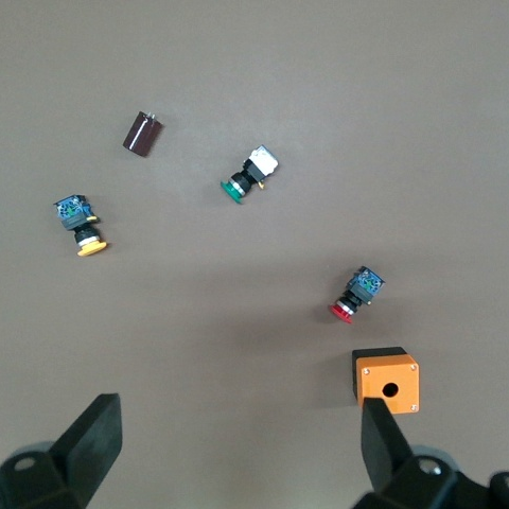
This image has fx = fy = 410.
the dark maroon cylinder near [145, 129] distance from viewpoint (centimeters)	53
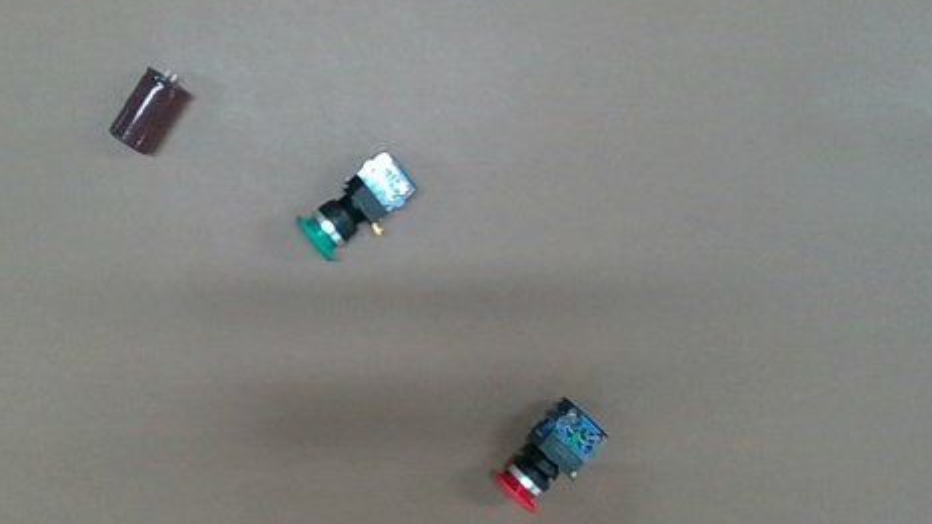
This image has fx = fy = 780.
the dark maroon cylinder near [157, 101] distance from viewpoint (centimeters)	51
